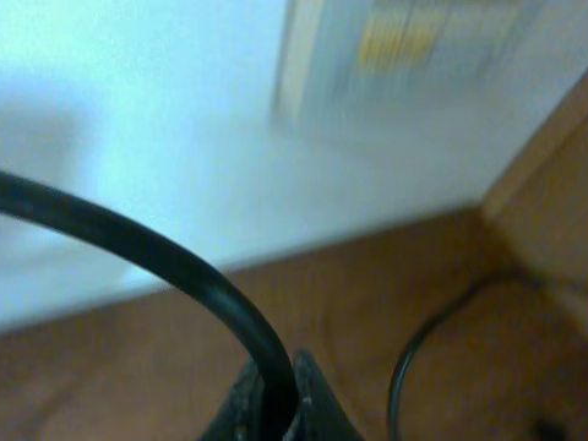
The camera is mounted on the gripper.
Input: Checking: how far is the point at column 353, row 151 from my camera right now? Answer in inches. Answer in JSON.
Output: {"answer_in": 9.3}
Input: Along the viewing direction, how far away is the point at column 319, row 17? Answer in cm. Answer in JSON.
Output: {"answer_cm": 13.8}
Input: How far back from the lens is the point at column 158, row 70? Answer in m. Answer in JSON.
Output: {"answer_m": 0.145}
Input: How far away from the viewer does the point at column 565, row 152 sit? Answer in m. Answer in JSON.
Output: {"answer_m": 0.307}
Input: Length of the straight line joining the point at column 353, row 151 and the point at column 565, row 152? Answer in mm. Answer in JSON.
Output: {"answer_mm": 187}
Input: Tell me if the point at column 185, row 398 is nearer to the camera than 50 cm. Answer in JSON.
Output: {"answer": true}
